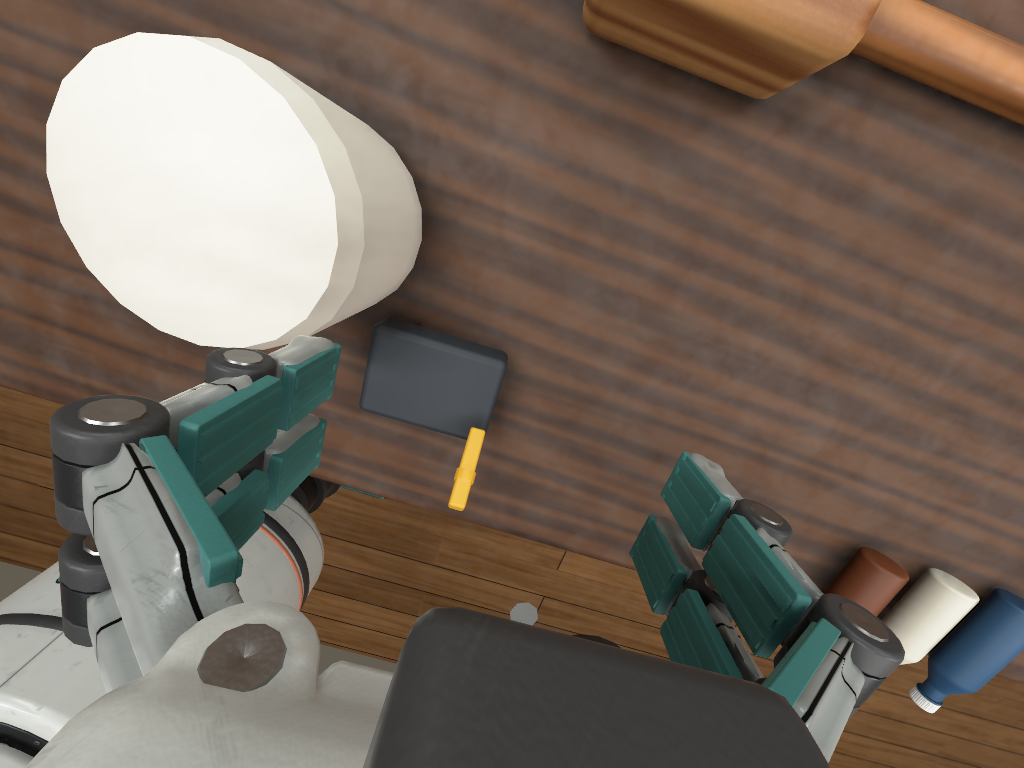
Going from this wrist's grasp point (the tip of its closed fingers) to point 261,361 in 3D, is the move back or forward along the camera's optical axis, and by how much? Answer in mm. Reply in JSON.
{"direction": "back", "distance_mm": 44}

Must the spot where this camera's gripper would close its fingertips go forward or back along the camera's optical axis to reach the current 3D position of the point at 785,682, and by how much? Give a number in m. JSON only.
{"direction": "back", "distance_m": 0.082}

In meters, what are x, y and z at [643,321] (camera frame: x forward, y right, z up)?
(0.441, 0.140, 0.067)

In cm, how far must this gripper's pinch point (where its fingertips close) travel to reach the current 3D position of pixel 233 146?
21.2

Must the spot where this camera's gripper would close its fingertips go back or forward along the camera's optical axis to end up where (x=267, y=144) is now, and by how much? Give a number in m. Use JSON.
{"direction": "forward", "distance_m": 0.069}

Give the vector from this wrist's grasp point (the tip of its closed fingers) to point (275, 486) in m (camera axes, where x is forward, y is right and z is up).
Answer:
(-0.027, -0.064, -0.004)

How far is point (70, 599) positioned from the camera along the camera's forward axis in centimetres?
7.6

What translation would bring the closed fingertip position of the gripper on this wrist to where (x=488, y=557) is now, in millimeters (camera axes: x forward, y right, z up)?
(1404, -83, -624)

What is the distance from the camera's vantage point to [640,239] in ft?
1.35

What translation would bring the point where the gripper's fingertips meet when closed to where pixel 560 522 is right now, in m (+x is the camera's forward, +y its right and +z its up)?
(0.389, 0.068, -0.153)

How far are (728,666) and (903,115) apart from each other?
504 millimetres

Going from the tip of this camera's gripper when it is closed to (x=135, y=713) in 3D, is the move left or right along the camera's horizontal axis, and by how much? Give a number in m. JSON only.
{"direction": "left", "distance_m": 0.027}

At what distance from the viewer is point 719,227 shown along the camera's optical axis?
0.41 metres

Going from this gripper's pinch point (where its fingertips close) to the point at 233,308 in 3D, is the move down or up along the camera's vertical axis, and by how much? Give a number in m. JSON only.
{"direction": "up", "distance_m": 0.071}

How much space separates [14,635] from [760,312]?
2.574 feet

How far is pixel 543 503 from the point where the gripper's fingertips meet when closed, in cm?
40.2

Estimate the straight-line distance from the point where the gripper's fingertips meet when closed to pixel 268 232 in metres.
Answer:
0.19

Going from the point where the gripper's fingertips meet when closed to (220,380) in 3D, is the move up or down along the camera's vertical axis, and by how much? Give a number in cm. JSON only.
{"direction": "up", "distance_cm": 2.7}

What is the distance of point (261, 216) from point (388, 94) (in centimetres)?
23.2

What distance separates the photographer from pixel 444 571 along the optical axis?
158.3cm
